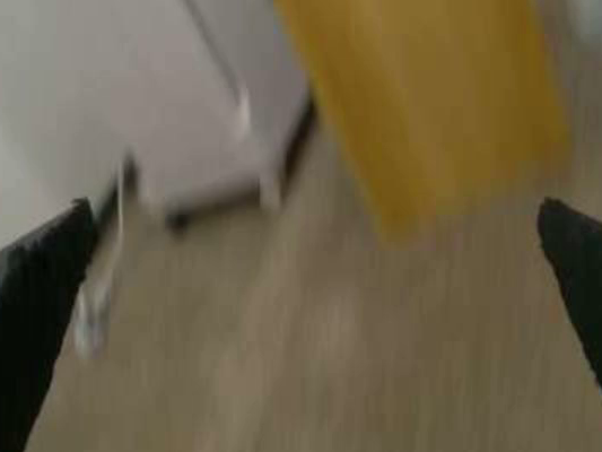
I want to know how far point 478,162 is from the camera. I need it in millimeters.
Looking through the camera, point 478,162 is about 686 millimeters away.
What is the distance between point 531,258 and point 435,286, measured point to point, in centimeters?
Point 435,286 lies at a distance from point 531,258 of about 10.2 centimeters.
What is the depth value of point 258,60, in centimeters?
The estimated depth of point 258,60 from the camera is 92.3 centimeters.
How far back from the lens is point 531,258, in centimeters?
Point 531,258 lies at roughly 57.6 centimeters from the camera.
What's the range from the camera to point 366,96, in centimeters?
Relative to the camera, point 366,96 sits at a depth of 66.7 centimeters.
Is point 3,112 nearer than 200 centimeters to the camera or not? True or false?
True
